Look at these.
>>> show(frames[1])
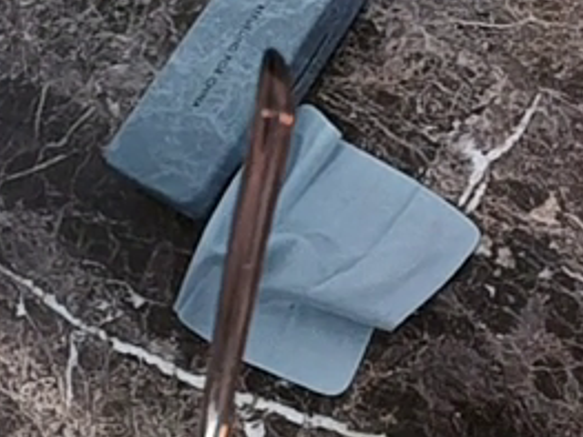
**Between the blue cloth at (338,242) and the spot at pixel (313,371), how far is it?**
2.4 inches

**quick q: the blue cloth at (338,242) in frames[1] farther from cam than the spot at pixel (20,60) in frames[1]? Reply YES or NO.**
NO

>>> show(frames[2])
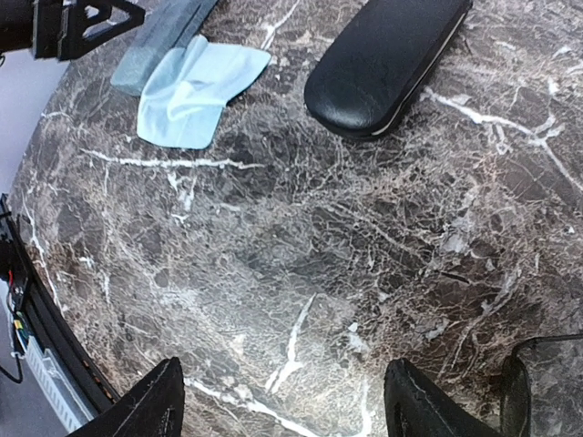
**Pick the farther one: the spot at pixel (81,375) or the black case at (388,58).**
The spot at pixel (81,375)

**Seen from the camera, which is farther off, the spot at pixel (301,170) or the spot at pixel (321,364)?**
The spot at pixel (301,170)

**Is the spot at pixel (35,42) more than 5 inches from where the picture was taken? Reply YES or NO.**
YES

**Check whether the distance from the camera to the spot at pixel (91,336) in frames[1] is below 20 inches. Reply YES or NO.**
YES

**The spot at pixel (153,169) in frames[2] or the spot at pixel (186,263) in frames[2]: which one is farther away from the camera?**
The spot at pixel (153,169) in frames[2]

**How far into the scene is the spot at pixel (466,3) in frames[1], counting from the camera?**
15.5 inches

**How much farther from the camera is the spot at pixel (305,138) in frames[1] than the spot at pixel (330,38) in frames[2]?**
6.3 inches

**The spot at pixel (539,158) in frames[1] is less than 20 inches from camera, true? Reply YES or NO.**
YES

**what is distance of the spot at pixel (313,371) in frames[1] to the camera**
13.4 inches

